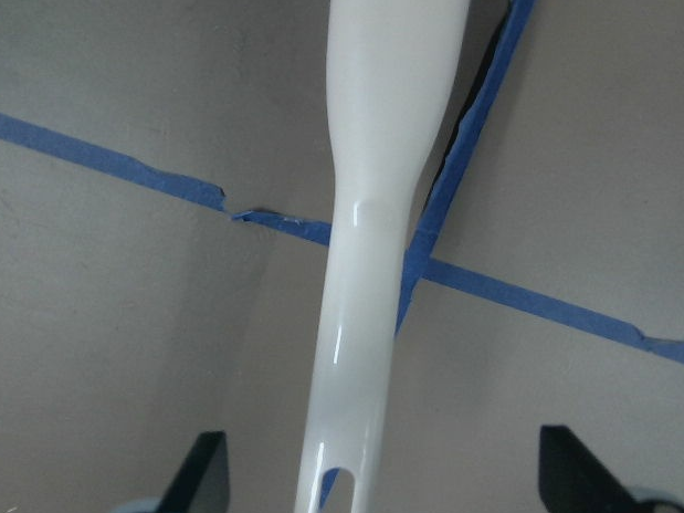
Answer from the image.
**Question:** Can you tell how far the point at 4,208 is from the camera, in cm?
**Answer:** 21.2

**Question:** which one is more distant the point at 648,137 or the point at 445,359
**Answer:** point at 445,359

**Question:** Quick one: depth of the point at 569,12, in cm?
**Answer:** 18.5

